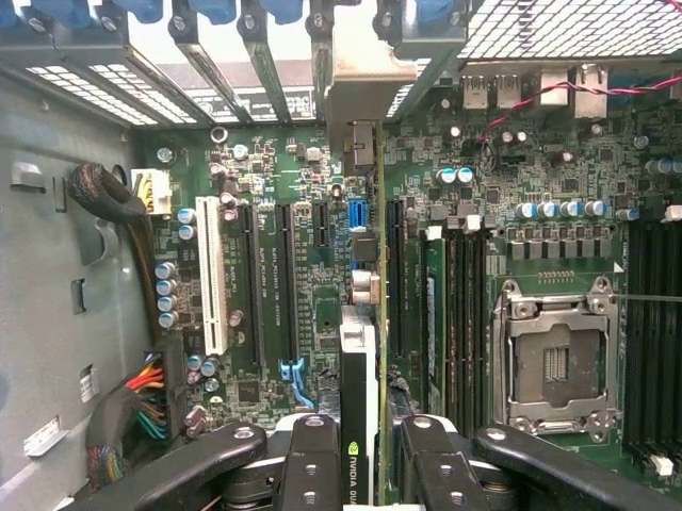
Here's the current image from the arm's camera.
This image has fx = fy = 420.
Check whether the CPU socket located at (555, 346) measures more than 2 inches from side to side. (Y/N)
Y.

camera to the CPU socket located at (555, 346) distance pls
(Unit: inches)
The CPU socket located at (555, 346) is at a depth of 9.7 inches.

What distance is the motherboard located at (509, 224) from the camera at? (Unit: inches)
Measured from the camera, the motherboard located at (509, 224) is 9.5 inches away.

